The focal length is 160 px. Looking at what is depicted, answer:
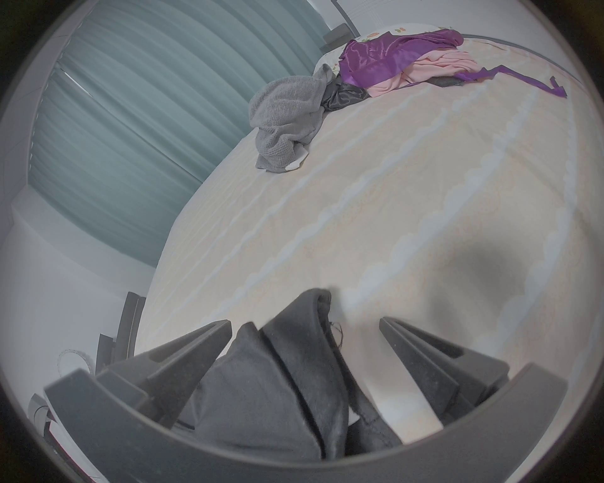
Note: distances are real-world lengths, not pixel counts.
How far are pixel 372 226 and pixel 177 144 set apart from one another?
1604 millimetres

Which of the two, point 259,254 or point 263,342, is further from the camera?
point 259,254

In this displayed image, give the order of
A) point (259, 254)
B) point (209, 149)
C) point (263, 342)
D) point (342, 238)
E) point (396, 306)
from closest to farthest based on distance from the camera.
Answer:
point (396, 306), point (263, 342), point (342, 238), point (259, 254), point (209, 149)

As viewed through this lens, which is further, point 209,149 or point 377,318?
point 209,149

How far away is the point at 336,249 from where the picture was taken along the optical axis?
13.3 cm

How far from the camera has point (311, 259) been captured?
0.472ft

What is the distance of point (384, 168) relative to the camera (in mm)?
140

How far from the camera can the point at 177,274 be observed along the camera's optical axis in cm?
39.7

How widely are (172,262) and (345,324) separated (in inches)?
26.44

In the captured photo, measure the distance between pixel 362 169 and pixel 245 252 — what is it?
177mm

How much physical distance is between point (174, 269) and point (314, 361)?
56.0 cm

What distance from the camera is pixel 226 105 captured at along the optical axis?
36.70 inches

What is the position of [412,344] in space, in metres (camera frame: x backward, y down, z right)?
(-0.056, 0.045, 0.049)

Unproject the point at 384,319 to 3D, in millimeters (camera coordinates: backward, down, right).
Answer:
(-83, 45, 48)

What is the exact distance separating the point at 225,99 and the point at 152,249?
1996 mm

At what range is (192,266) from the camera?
0.337 metres

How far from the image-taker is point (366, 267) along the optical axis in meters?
0.111

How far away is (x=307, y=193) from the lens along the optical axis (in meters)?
0.193

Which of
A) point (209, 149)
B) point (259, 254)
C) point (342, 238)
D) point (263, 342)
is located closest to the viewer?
point (263, 342)

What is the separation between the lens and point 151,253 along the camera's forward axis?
173.8cm

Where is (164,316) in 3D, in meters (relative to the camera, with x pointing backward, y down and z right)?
(-0.337, 0.205, -0.371)

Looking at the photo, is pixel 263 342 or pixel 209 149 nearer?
pixel 263 342

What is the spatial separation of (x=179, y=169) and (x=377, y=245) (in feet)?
5.515
